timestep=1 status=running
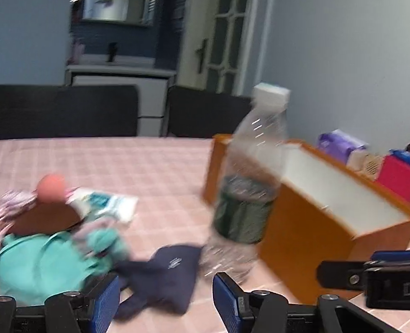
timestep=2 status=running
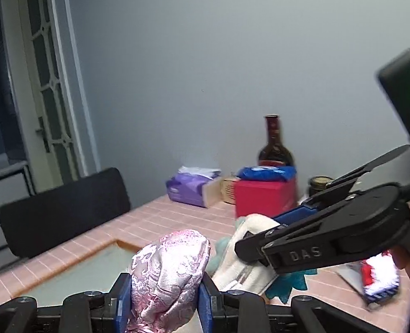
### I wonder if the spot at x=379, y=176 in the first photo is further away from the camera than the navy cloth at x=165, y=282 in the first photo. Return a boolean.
true

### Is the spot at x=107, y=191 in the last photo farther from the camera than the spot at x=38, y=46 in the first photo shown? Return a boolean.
false

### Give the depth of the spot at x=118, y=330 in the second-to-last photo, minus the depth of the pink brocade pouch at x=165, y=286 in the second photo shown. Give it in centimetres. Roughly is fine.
13 cm

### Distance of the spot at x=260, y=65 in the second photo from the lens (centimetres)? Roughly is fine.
77 cm

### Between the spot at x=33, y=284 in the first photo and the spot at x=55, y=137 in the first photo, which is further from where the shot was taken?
the spot at x=55, y=137 in the first photo

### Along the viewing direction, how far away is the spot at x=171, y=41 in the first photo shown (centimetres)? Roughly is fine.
238 cm

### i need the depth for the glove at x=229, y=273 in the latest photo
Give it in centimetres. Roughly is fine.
23 cm

